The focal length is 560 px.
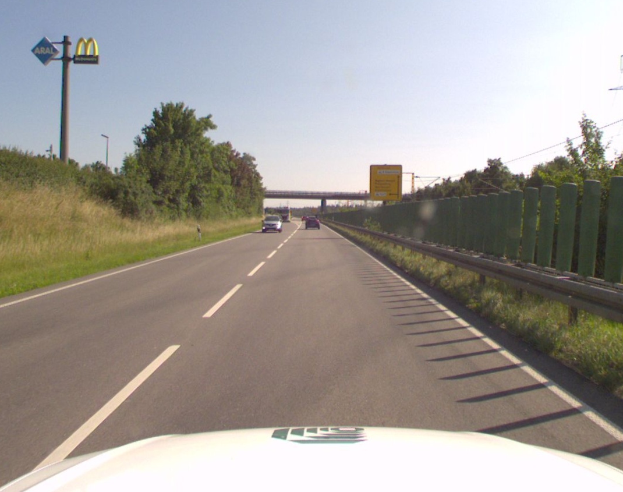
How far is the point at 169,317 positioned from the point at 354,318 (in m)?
2.80

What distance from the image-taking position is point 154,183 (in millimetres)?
38661

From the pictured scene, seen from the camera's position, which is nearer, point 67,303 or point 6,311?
point 6,311

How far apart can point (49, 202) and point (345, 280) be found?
1669 centimetres

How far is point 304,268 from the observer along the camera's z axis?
53.9 feet

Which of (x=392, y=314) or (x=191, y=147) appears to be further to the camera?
(x=191, y=147)

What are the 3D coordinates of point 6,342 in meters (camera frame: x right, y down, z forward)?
(-3.70, 1.14, 6.95)

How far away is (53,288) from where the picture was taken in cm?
1219

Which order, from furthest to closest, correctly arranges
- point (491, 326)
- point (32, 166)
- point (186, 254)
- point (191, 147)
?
point (191, 147), point (32, 166), point (186, 254), point (491, 326)

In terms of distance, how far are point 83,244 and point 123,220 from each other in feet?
39.7

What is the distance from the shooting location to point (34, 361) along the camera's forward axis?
6.07 meters

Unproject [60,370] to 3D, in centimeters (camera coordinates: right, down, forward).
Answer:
(-251, 122, 575)

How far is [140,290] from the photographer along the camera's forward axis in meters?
11.7

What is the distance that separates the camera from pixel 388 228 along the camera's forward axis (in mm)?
25615

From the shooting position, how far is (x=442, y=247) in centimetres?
1538

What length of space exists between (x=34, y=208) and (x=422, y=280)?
688 inches

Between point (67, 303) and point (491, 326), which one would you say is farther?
point (67, 303)

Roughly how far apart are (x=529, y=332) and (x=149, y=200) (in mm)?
29177

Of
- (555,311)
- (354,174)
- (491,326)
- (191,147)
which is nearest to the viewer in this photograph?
(491,326)

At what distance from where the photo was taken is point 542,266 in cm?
852

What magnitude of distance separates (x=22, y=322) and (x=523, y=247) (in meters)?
7.77

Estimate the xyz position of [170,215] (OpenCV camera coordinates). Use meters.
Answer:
(-10.11, -2.22, 40.71)

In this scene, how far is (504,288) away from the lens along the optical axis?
1039 centimetres
